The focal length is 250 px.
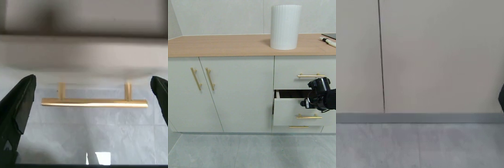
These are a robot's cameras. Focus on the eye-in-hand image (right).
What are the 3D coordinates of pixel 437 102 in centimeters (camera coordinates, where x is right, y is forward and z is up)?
(5.6, 88.7, -6.4)

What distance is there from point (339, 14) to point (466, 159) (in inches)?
25.25

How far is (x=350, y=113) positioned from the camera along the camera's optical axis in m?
0.957

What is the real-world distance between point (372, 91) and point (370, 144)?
232 mm

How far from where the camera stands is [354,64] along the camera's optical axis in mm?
756

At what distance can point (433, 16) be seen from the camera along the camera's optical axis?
67.9 cm

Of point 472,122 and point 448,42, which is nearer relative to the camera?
point 448,42

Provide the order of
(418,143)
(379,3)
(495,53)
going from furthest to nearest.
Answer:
(418,143) > (495,53) > (379,3)

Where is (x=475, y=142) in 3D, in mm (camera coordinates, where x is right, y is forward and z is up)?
(204, 971, -221)

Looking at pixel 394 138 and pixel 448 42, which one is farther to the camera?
pixel 394 138

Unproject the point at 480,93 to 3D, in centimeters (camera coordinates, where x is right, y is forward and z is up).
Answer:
(19.7, 87.2, -3.4)

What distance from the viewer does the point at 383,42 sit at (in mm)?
716

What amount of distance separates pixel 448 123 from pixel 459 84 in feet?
0.855

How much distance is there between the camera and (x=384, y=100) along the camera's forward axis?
2.833 ft

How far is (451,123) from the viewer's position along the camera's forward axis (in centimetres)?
104.1

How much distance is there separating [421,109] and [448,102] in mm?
101

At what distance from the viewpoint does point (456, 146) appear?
953mm

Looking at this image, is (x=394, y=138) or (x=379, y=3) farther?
(x=394, y=138)

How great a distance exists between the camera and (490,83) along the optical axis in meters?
0.846

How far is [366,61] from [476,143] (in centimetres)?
51.9

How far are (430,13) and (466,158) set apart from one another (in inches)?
20.67

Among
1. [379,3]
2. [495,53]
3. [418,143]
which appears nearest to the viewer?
[379,3]

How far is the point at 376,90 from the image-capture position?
83.2cm
